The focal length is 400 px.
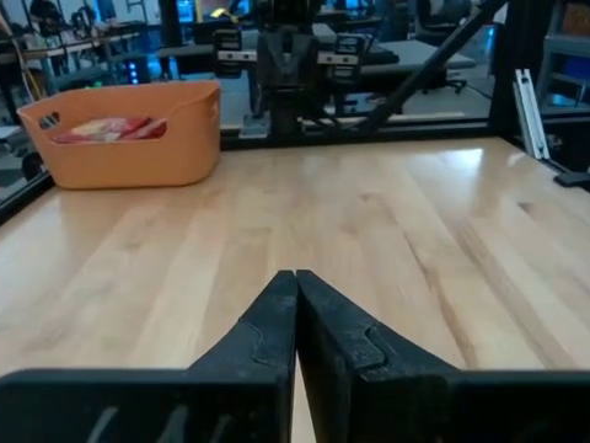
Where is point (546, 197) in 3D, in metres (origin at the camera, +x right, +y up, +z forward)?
(0.296, 0.028, 0.495)

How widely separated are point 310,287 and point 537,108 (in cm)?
68.3

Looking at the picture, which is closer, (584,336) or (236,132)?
(584,336)

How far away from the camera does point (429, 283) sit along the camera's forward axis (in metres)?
0.351

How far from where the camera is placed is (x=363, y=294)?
0.339 metres

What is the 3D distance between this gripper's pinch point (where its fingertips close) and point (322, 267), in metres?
0.269

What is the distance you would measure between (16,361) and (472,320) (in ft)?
1.135

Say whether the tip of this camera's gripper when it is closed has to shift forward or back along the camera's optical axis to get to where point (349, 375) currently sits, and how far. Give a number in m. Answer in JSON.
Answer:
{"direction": "back", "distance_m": 0.045}

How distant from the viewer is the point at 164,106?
2.177 ft

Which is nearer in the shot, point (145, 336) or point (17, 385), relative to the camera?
point (17, 385)

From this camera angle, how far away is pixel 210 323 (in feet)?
1.026

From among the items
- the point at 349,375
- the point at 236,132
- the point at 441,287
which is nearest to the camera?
the point at 349,375

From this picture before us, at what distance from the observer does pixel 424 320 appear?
1.017ft

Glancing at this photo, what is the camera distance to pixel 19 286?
1.205ft

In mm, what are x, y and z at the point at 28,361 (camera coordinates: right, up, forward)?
(-201, -105, 281)

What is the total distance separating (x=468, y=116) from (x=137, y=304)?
66.6cm

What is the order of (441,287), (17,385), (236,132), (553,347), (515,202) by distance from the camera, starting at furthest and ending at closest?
(236,132) > (515,202) > (441,287) > (553,347) > (17,385)

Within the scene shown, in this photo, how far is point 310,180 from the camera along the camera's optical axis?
22.45 inches

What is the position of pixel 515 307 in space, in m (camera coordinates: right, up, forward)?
(0.170, -0.066, 0.321)

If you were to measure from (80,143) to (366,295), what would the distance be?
1.430 ft

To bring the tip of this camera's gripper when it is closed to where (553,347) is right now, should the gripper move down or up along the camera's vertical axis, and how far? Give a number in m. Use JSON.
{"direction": "down", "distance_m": 0.066}

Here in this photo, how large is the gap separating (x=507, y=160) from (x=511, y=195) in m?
0.129

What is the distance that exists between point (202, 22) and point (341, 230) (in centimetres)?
84.3

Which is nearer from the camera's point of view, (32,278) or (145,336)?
(145,336)

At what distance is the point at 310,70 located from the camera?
479 mm

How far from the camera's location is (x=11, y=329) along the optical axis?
0.312 metres

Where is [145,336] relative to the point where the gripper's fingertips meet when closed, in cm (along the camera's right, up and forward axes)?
(-11.8, -7.0, 19.2)
